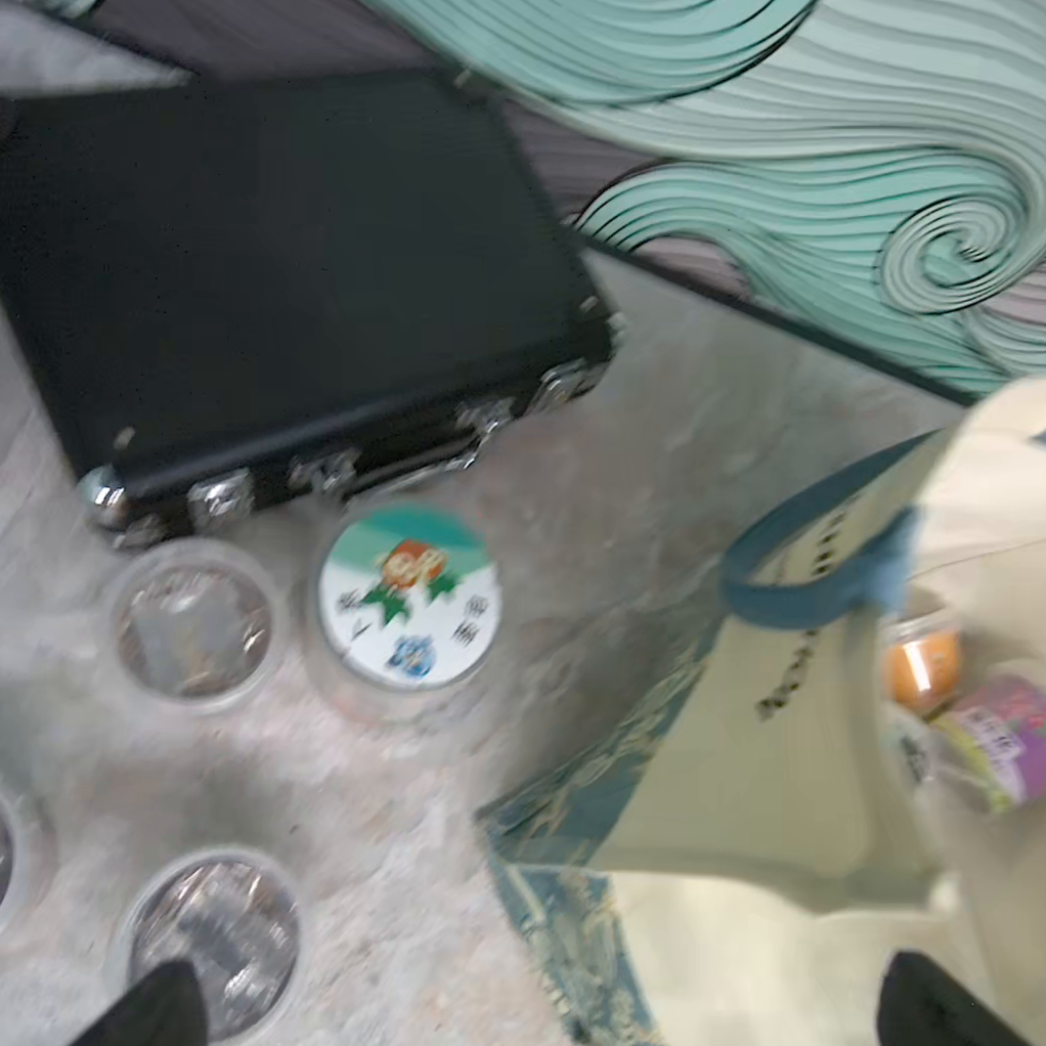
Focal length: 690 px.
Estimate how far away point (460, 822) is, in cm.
34.3
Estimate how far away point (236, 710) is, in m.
0.326
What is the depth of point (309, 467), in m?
0.329
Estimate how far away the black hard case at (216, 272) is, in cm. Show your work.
Real size ≈ 28.4 cm
Edge pixels: (23, 354), (517, 147)
Apparent size = √((517 - 23)² + (354 - 147)²) = 536 px
Distance = focal length · real size / apparent size = 690 · 28.4 / 536 = 36.6 cm
